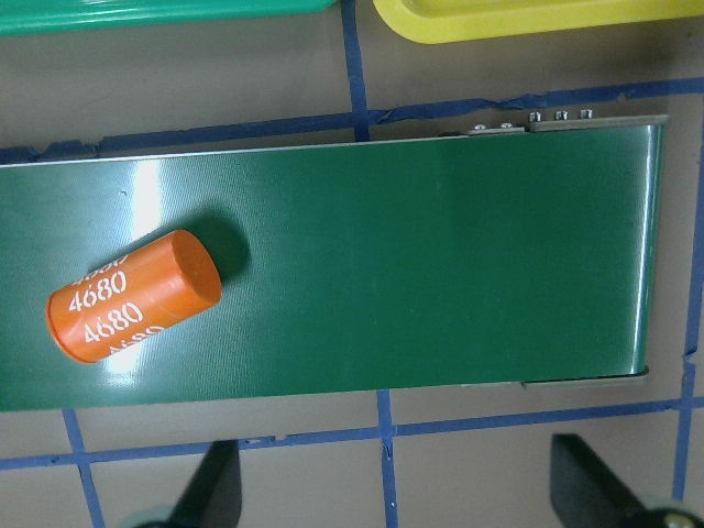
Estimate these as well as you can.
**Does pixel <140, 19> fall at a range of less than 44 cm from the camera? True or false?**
true

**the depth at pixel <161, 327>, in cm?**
It's 28.7 cm away.

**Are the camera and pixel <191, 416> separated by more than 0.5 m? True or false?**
false

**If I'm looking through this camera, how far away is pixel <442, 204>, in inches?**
It's about 11.2 in away.

